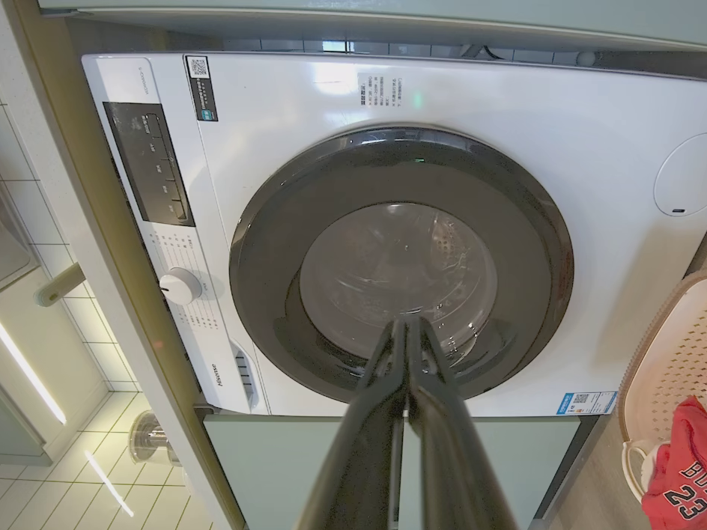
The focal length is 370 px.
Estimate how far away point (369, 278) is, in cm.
56.8
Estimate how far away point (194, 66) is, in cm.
39.1
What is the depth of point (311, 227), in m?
0.47
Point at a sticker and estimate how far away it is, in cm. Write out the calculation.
Position in the image: (380, 87)
Endpoints: (359, 90), (402, 90)
Span in pixels = 402 − 359 = 43 px
True span ≈ 4.8 cm
Distance = focal length × true span / span in pixels = 370 × 4.8 / 43 = 41.3 cm
